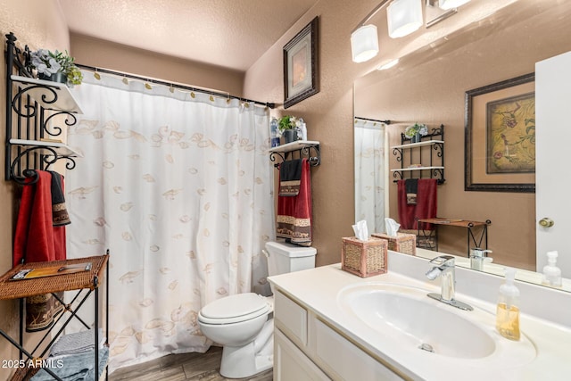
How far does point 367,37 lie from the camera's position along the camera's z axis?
51.8 inches

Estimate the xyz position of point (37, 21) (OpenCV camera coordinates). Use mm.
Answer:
(-1298, -884, 1396)

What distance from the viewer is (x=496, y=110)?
3.07ft

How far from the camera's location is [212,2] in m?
1.82

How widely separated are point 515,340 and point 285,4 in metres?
2.14

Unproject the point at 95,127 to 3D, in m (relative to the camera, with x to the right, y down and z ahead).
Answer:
(-1.31, -0.44, 1.83)

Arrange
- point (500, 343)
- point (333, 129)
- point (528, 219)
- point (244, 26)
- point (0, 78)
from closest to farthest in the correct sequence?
point (500, 343) < point (528, 219) < point (0, 78) < point (333, 129) < point (244, 26)

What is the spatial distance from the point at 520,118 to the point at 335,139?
95 centimetres

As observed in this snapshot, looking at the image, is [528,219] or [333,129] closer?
[528,219]

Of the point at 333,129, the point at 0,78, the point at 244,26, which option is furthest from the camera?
the point at 244,26

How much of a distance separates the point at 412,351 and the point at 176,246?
1.81 metres

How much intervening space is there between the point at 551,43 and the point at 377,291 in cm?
101

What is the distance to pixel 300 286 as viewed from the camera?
1.13 m

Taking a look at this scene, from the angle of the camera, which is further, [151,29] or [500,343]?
[151,29]

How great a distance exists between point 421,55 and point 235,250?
183 cm

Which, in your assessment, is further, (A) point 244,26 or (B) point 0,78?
(A) point 244,26

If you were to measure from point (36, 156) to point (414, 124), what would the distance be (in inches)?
74.8

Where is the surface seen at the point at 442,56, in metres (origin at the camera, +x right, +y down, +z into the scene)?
(0.65, -0.55, 1.10)

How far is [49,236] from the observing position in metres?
1.19

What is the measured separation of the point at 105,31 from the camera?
7.09 feet

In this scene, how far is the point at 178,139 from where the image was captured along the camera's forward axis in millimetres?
2080

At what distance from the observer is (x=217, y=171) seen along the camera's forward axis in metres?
2.20

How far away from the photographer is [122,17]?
1.98 m
